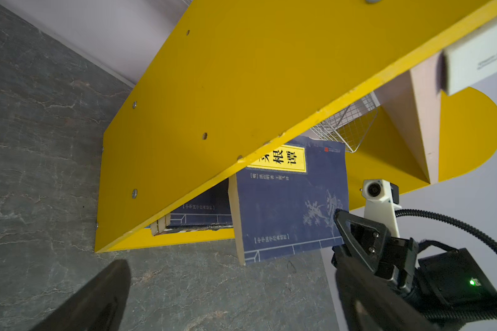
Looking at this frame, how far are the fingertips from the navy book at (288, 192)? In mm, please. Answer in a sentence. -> The distance separating the navy book at (288, 192) from the fingertips is 164 millimeters.
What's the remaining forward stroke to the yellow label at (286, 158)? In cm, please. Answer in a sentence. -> Ignoring sideways offset, the yellow label at (286, 158) is ahead of the fingertips along the approach axis by 16.0 centimeters.
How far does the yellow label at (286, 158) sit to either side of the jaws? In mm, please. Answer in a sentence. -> The side offset from the fingertips to the yellow label at (286, 158) works out to 72 millimeters to the right.
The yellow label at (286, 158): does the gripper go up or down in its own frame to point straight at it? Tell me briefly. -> It's down.
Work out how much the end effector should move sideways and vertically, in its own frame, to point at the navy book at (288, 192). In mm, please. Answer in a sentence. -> The gripper should go 71 millimeters to the right and 59 millimeters down.
